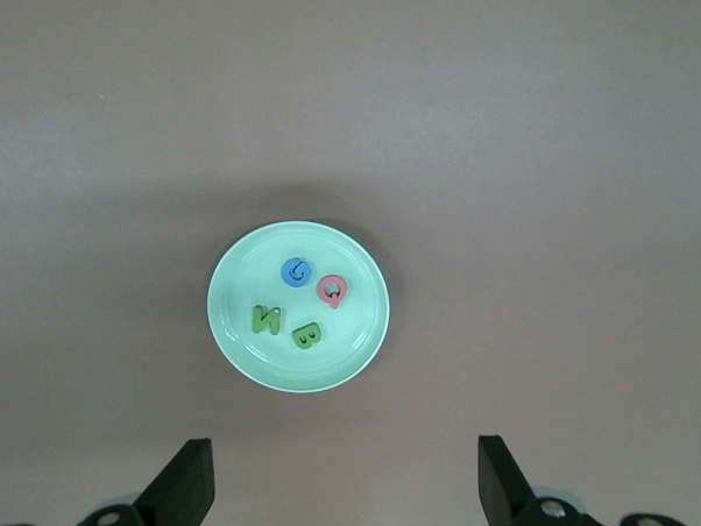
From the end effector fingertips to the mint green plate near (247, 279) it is 37.1 cm.
